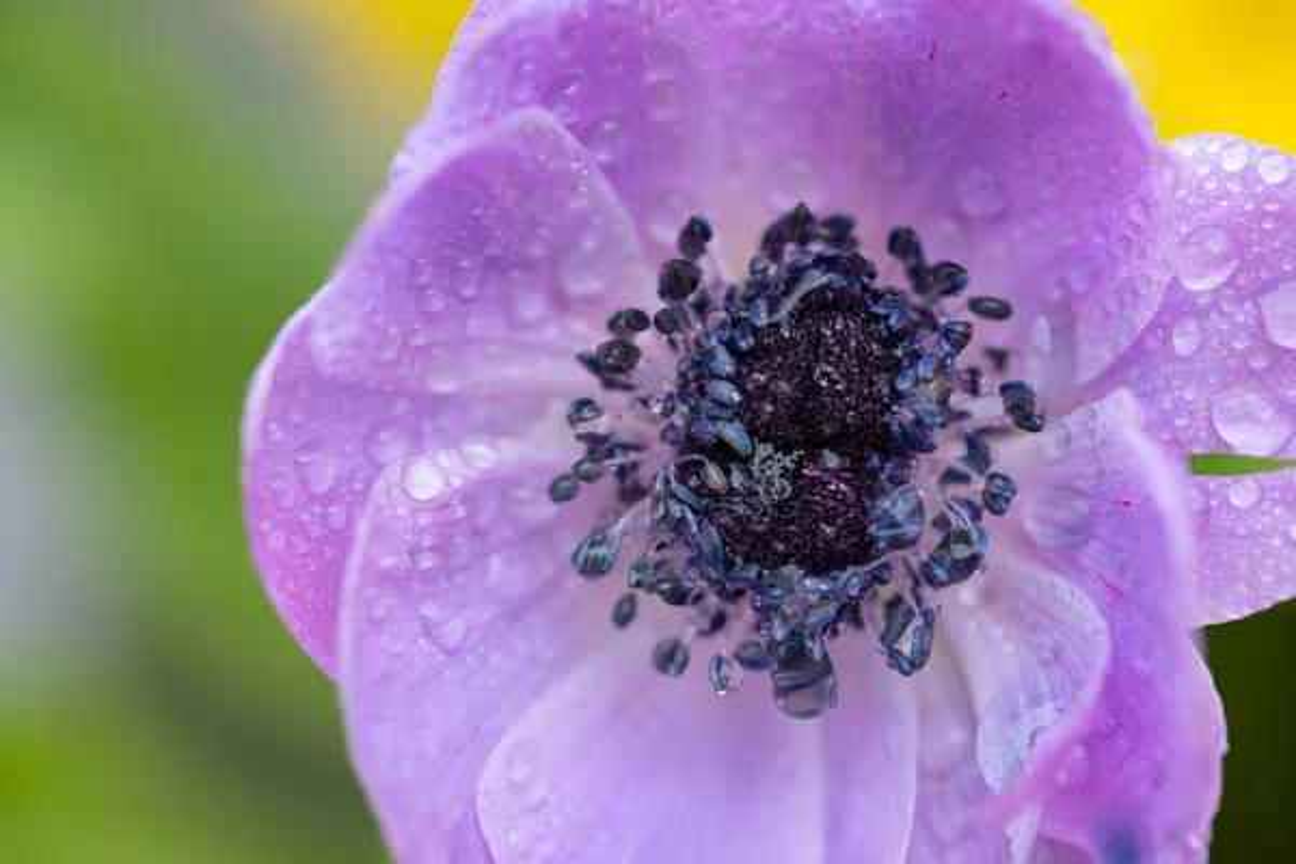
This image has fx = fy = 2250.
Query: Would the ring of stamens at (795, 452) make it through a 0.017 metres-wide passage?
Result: nope
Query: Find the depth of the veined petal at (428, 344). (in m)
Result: roughly 0.123 metres
